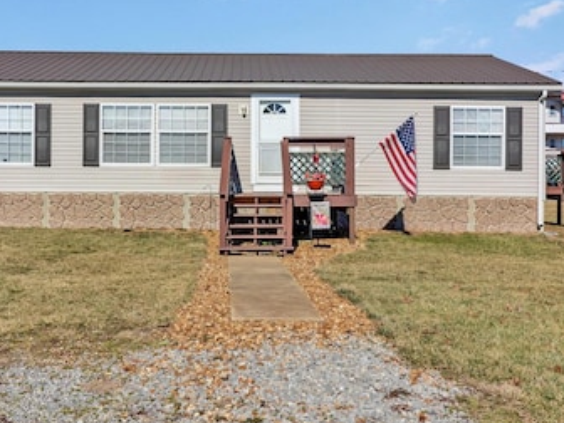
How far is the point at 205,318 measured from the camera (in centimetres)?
540

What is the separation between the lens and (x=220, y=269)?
820cm

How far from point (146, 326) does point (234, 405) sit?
6.26 feet

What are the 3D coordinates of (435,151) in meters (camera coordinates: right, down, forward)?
(3.48, -1.38, 12.83)

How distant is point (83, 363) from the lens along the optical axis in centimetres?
402

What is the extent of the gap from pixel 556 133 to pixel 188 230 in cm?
3700

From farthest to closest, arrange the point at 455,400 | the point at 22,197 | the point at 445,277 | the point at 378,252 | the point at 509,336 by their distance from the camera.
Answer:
the point at 22,197
the point at 378,252
the point at 445,277
the point at 509,336
the point at 455,400

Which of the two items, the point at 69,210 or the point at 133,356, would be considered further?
the point at 69,210

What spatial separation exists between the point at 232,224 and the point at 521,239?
6.26 metres

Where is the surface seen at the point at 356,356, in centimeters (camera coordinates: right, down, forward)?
(57, 113, 439)

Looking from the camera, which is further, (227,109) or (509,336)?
(227,109)

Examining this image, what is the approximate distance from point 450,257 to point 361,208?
11.1 ft

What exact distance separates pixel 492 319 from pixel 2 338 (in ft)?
15.0

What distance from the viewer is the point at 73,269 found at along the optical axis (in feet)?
25.9

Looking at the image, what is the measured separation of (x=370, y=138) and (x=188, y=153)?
13.8 ft

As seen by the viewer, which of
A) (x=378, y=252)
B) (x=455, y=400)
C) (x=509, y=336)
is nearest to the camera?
(x=455, y=400)

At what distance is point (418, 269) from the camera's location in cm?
850

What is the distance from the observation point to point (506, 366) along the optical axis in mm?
4238

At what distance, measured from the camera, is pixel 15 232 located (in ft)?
37.5

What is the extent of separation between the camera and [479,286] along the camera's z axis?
24.1 feet

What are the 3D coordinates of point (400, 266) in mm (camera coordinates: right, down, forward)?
(1816, 836, 8763)

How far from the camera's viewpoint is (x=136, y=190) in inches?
489

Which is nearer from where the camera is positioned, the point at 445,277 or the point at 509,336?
the point at 509,336
